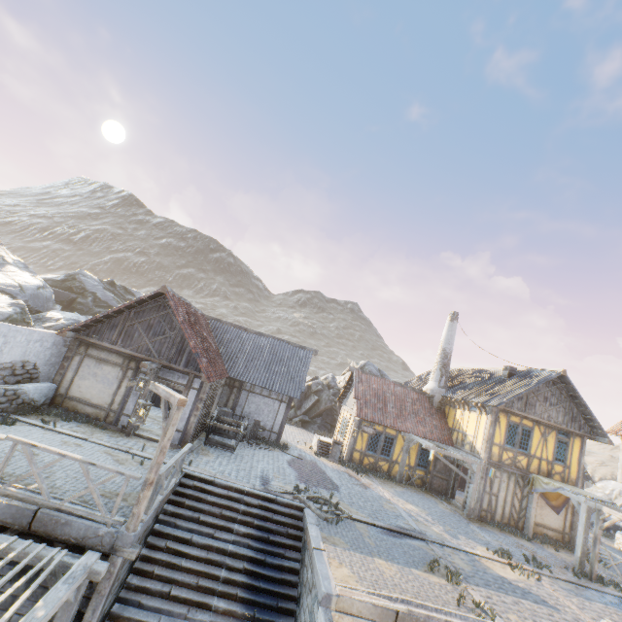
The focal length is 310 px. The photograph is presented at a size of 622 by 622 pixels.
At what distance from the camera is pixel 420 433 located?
19312 millimetres

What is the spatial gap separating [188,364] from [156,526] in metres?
5.64

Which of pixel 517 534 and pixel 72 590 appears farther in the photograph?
pixel 517 534

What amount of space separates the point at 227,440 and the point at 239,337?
650 cm

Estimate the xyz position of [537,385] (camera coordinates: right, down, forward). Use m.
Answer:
(12.31, 4.03, 16.88)

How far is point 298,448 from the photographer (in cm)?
1916

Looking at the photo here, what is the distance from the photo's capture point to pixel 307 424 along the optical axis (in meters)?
27.0

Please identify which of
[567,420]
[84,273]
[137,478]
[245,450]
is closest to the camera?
[137,478]

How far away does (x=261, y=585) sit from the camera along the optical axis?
8680 millimetres

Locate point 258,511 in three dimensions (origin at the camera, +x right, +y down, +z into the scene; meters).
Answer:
(-1.77, 6.70, 10.38)

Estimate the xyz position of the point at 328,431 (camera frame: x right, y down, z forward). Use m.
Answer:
(1.48, 10.52, 27.05)

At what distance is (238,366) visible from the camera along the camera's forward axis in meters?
18.2

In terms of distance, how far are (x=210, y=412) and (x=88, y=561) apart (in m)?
10.3

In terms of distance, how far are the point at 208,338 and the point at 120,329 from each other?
466 cm

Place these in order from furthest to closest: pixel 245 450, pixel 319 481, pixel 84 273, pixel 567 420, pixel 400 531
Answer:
pixel 84 273
pixel 567 420
pixel 245 450
pixel 319 481
pixel 400 531

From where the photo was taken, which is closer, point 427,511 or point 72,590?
point 72,590

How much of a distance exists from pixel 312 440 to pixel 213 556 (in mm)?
14366

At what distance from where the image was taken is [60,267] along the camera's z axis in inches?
3135

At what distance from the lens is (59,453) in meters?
6.85

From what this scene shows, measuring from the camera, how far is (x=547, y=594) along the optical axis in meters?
10.4

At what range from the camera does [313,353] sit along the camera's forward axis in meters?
20.8

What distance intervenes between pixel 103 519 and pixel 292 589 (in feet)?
18.6

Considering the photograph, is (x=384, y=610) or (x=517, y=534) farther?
(x=517, y=534)
